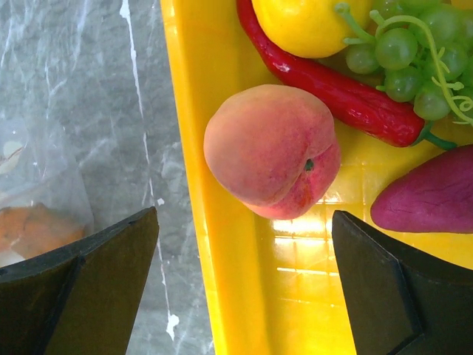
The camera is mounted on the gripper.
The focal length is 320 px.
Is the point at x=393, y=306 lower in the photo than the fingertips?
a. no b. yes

b

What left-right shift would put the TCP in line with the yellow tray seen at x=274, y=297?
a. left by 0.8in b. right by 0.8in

b

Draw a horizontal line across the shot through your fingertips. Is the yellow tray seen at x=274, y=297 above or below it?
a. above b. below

b

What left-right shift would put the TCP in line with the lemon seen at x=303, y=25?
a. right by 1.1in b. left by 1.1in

a

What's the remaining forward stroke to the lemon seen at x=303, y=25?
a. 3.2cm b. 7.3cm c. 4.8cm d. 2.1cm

b

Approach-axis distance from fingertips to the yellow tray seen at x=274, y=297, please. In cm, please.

1.3cm.

